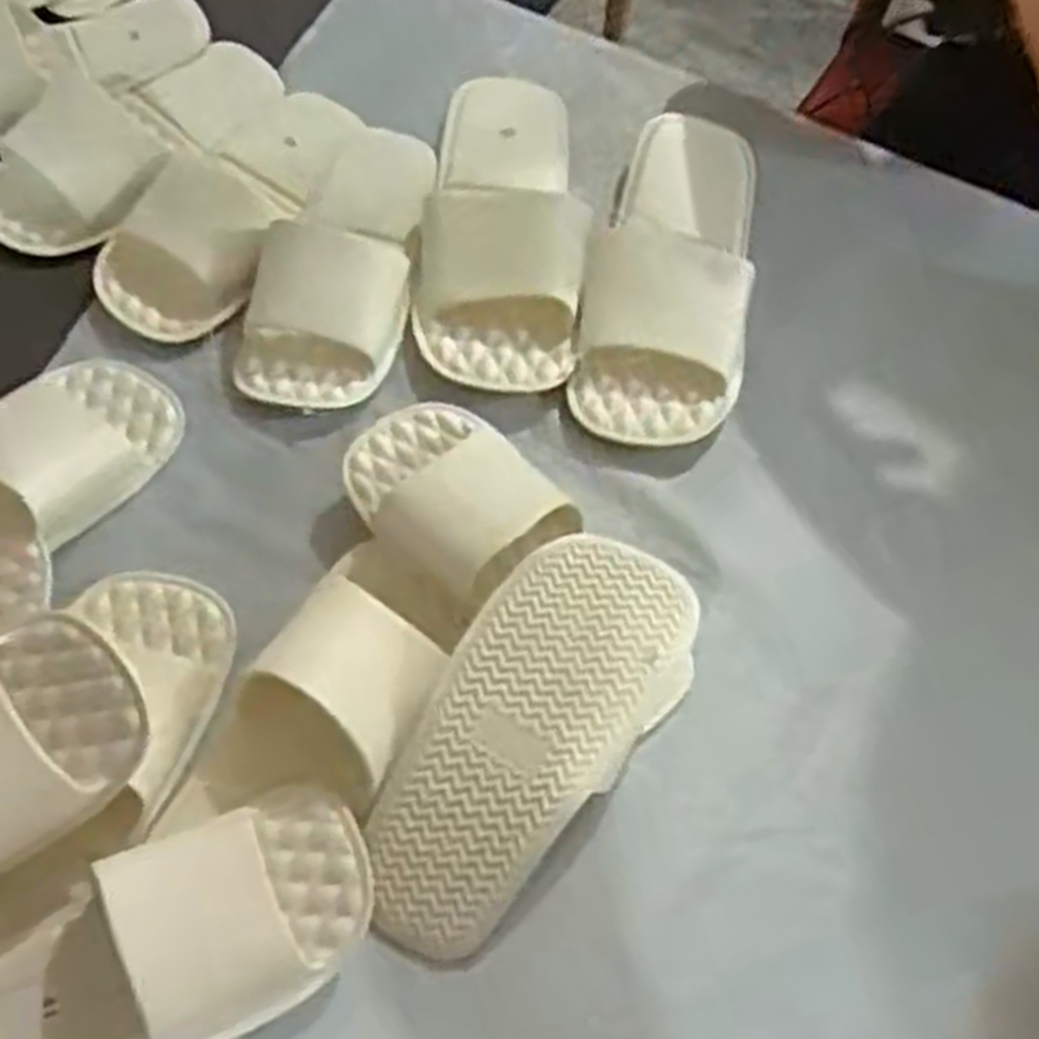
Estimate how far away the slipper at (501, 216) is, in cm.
71.3
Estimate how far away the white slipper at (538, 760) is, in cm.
56.6
